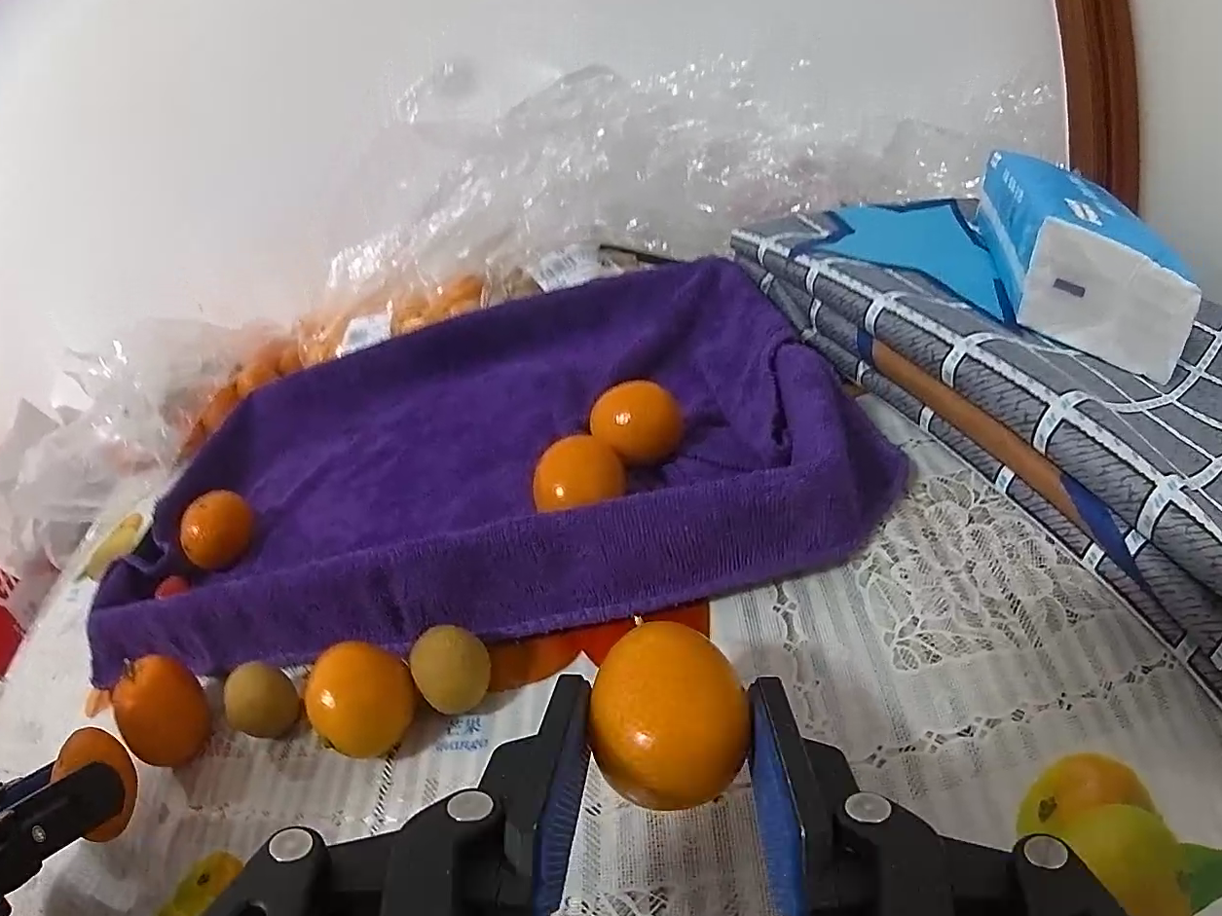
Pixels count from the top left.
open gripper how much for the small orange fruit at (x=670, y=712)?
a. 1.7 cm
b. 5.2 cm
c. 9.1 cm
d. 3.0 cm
d
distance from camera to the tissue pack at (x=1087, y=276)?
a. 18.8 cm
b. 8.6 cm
a
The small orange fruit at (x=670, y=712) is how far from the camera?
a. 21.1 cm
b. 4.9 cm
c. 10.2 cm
c
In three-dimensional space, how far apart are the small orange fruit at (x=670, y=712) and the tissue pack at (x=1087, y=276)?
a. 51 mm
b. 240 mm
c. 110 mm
b
